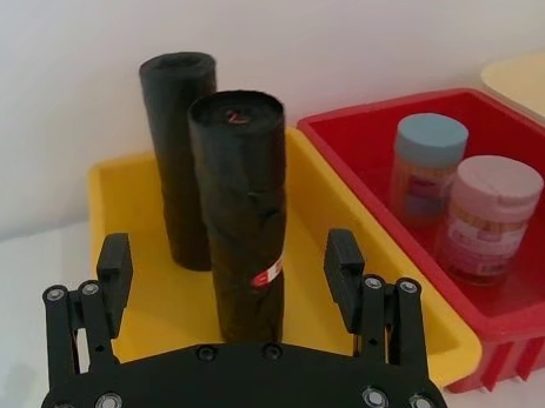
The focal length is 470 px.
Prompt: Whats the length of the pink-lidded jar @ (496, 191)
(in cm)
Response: Roughly 8.8 cm.

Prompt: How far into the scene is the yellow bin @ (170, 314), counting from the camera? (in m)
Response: Looks like 0.323 m.

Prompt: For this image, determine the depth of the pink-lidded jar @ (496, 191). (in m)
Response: 0.286 m.

